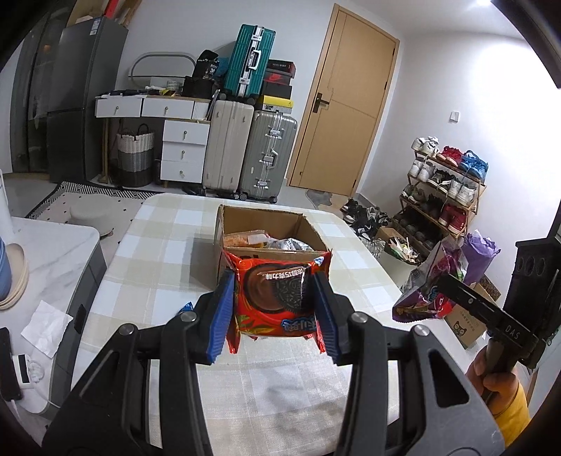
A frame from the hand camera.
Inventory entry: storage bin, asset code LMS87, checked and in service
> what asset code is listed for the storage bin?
The storage bin's asset code is LMS87.
> For this image, is the camera closer to the spot at 277,298 or not, when compared with the spot at pixel 419,107? True or false?
True
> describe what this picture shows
A robot gripper holds a shiny red packet over a white tiled floor, with an open cardboard box, suitcases, a drawer desk and a rack of shoes further back.
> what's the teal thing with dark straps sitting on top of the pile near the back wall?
a teal suitcase
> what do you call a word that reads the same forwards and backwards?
It's called a palindrome.
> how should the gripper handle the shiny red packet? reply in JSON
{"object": "shiny red packet", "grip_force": "light", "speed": "slow", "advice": "hold it gently so the wrapper and contents don't get crushed"}
